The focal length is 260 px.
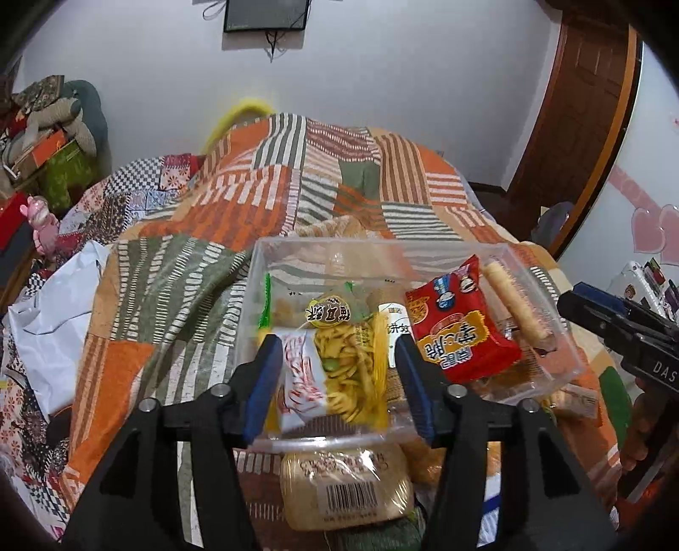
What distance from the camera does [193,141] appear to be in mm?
1137

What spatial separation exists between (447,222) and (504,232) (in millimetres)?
128

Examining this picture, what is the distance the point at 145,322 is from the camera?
18.7 centimetres

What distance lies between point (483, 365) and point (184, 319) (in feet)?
0.78

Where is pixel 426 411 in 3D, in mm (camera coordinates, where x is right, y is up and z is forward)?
(27, -44, 71)

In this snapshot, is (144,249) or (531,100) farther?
(531,100)

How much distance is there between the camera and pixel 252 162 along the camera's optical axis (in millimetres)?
458

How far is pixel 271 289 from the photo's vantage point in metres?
0.20

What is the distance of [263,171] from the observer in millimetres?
436

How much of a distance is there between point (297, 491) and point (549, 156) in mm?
2308

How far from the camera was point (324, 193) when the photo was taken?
0.46 metres

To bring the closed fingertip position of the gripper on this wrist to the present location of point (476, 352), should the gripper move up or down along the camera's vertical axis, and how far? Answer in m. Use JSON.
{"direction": "down", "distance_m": 0.023}

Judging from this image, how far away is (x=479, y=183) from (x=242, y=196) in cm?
215.7

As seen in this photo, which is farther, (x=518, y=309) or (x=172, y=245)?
(x=172, y=245)

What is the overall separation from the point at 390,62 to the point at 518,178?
57.18 inches

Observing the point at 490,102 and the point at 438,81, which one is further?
the point at 490,102

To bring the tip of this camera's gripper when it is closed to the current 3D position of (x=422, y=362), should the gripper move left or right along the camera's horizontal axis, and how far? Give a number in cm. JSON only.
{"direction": "right", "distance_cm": 3.2}

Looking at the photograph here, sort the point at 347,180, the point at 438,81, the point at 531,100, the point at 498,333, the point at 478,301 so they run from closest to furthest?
the point at 498,333
the point at 478,301
the point at 347,180
the point at 438,81
the point at 531,100

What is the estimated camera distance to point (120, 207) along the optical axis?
0.58 meters

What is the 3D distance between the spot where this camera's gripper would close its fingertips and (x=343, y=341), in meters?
0.04

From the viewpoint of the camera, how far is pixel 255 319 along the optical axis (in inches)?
6.46

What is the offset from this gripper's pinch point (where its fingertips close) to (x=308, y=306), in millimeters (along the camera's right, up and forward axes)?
(-22, 12, 49)

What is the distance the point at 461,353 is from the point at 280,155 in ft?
1.49

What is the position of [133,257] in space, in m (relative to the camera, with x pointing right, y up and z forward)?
(-0.242, 0.019, 0.233)

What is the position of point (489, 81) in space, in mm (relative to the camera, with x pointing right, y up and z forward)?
(1027, 1326, 1206)

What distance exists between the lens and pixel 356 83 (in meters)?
1.16

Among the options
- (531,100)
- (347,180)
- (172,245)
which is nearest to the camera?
(172,245)
